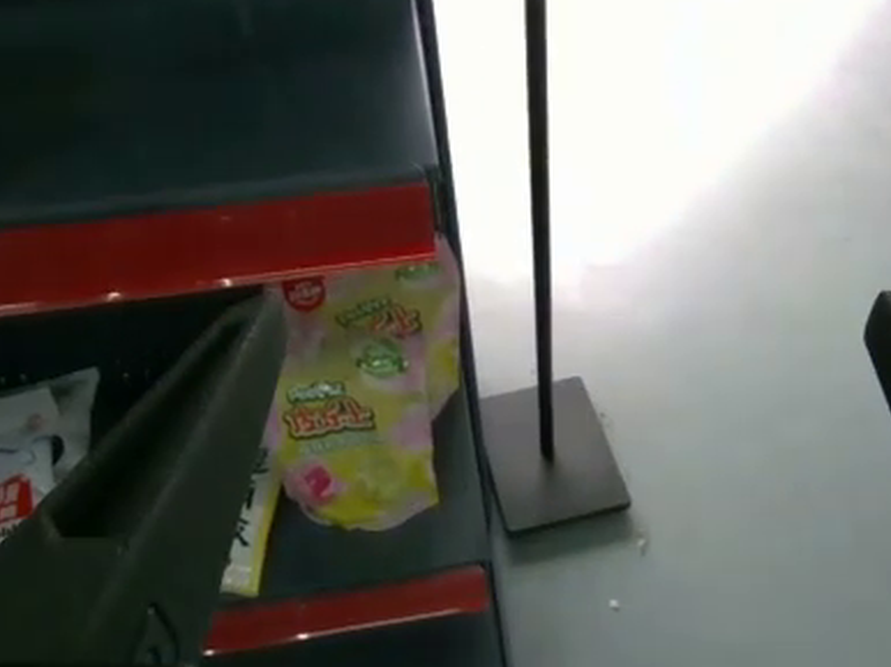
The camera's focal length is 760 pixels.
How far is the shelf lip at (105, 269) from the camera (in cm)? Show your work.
Physical size ≈ 4.0 cm
Edge pixels: (99, 219), (109, 302)
Apparent size = sqrt((109 - 99)^2 + (302 - 219)^2) = 84 px
Distance = focal length * physical size / apparent size = 760 * 4.0 / 84 = 36.2 cm
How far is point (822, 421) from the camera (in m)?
1.425
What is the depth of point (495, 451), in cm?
132.9
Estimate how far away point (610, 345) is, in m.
1.555
